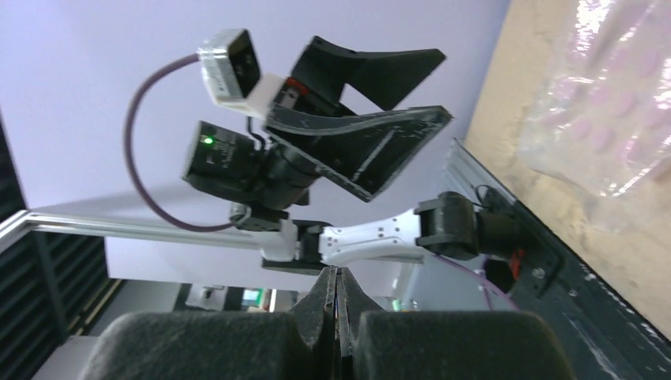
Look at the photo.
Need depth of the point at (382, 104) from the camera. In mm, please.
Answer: 319 millimeters
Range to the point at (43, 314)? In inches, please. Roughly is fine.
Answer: 86 inches
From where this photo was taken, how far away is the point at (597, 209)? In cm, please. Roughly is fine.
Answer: 38 centimeters
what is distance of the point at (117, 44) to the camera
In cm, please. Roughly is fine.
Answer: 60 centimeters
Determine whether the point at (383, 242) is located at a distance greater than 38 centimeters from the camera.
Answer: Yes
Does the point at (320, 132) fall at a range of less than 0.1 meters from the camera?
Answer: No
